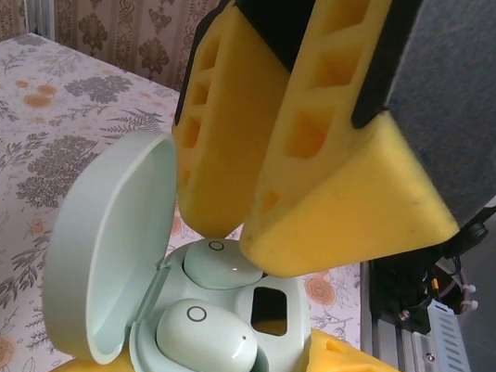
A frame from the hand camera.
### If something struck the charging case at (110, 283) on its right as seen in the photo, would the charging case at (110, 283) move toward the edge or the middle of the frame?
the edge

### To nest the lid onto the small earbud at (201, 336), which horizontal direction must the lid move as the camera sees it: right or left?
right

### If the arm picks up objects in order from the right of the image to the left, which does it grab first, the lid or the small earbud at (201, 336)?
the small earbud

